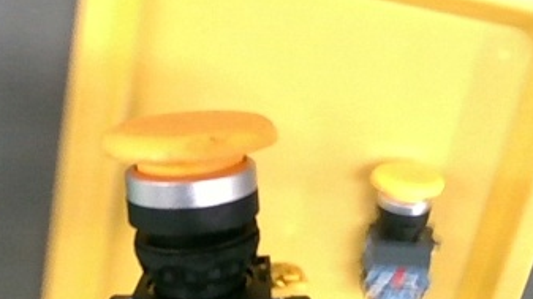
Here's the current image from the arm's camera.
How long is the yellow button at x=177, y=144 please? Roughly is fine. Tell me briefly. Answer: Estimated 39 mm.
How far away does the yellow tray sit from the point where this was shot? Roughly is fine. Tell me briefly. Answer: Approximately 338 mm.
